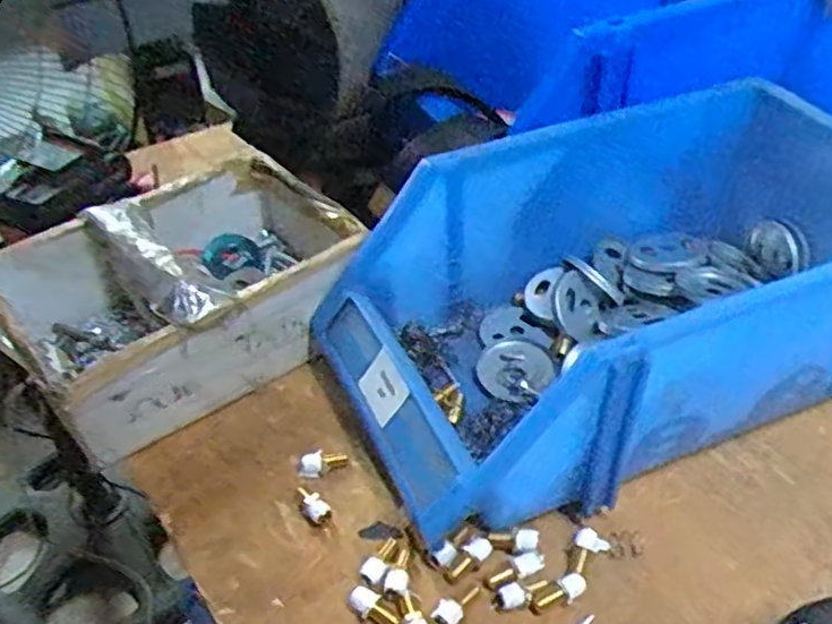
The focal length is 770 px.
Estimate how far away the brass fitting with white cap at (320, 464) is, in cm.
45.6
